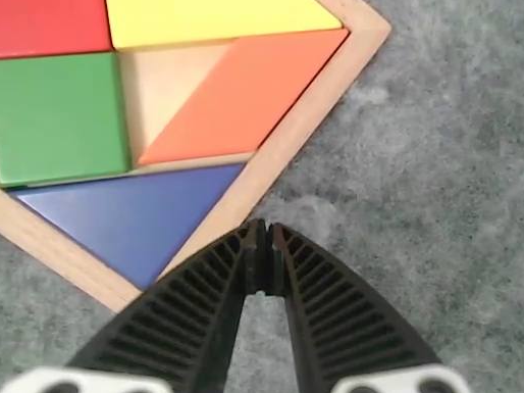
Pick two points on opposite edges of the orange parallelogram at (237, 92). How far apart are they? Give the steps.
Physical size ≈ 2.6 cm
Edge pixels: (210, 71), (276, 124)
Size in the image = √((276 − 210)² + (124 − 71)²) = 85 px
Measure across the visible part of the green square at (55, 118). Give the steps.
Physical size ≈ 3.6 cm
Edge pixels: (48, 56), (63, 180)
Size in the image = √((63 − 48)² + (180 − 56)²) = 125 px
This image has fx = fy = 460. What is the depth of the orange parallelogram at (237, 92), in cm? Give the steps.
Distance = focal length × physical size ÷ size in the image = 460 × 2.6 ÷ 85 = 14.1 cm
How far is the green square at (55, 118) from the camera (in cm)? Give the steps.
Distance = focal length × physical size ÷ size in the image = 460 × 3.6 ÷ 125 = 13.2 cm
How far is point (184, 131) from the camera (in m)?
0.143
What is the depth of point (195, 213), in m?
0.143
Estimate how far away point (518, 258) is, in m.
0.168
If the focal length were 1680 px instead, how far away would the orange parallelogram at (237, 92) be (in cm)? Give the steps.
Distance = focal length × physical size ÷ size in the image = 1680 × 2.6 ÷ 85 = 51.4 cm
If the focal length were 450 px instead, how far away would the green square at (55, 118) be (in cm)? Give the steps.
Distance = focal length × physical size ÷ size in the image = 450 × 3.6 ÷ 125 = 13.0 cm
